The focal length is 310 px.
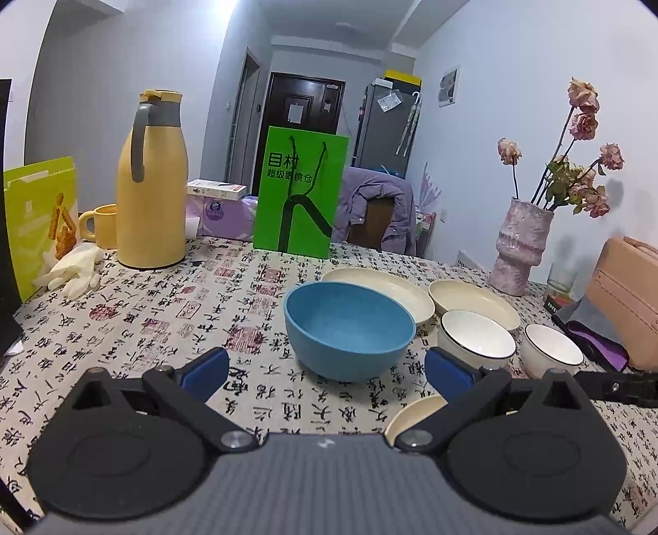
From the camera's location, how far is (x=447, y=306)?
58.2 cm

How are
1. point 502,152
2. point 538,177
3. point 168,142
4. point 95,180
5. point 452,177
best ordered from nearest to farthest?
point 168,142 → point 502,152 → point 538,177 → point 452,177 → point 95,180

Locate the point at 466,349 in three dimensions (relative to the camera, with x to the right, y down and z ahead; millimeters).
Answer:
(165, 90, 333)

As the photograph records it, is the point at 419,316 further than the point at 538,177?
No

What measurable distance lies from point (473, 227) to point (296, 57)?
4.30 metres

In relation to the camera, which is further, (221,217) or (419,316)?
(221,217)

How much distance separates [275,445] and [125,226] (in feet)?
1.77

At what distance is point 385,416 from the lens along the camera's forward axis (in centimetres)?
29.7

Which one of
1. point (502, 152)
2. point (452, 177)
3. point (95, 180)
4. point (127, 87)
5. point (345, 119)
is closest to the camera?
point (502, 152)

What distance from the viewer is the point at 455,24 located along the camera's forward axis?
1863mm

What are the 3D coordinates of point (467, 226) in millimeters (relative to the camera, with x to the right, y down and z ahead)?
(843, -282, 1700)

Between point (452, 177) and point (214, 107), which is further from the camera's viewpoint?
point (214, 107)

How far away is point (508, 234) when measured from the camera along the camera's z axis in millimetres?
688

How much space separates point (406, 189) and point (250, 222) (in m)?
0.89

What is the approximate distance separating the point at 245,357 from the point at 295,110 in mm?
5004

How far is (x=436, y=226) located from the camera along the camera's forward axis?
217.5 cm

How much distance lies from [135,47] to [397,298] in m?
3.50

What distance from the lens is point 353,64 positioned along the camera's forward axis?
13.591ft

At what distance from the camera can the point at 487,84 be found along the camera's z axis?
1.47 m

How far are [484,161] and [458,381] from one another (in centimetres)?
182.9

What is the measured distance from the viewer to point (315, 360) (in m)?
0.30

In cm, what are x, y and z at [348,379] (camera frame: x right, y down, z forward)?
(2.2, 11.0, 30.8)

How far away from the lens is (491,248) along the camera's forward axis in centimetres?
142.2
